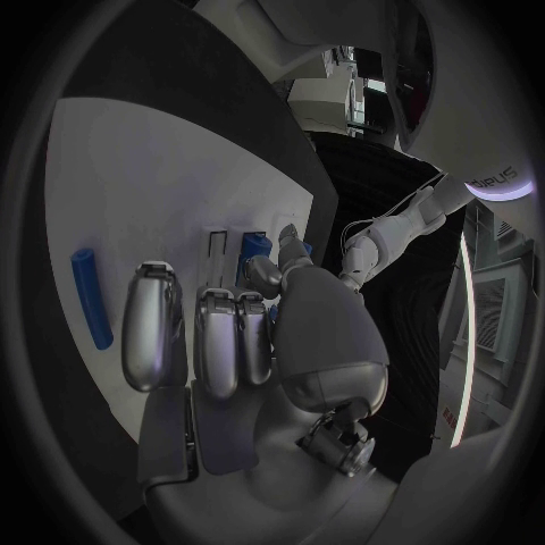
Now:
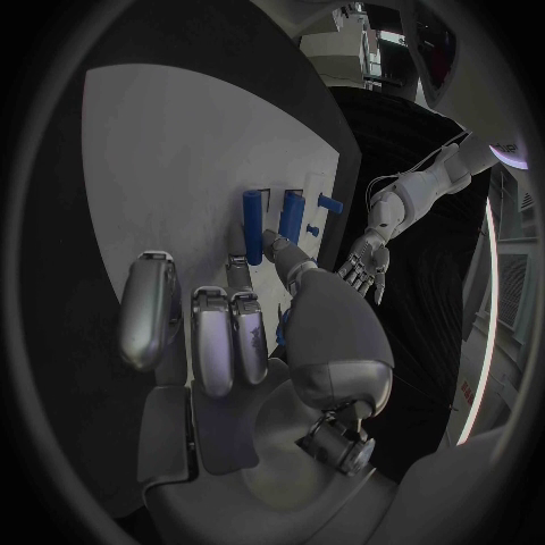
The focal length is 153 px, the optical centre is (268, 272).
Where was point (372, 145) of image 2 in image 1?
[351, 190]
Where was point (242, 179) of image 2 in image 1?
[198, 219]
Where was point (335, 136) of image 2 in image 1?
[309, 179]
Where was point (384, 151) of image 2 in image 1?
[361, 195]
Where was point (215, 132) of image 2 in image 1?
[171, 168]
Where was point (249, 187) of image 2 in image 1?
[205, 227]
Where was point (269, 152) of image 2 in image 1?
[231, 192]
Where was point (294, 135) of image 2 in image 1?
[262, 176]
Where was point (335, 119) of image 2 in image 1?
[310, 163]
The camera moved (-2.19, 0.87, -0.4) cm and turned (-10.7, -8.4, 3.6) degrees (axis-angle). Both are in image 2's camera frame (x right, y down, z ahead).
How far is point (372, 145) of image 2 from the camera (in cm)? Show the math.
Match in image 1: (351, 190)
Lens distortion: too large to triangulate
Depth by eye ~ 91.8 cm
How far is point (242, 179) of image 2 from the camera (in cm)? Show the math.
Match in image 1: (198, 219)
Lens distortion: too large to triangulate
Depth by eye ~ 11.8 cm
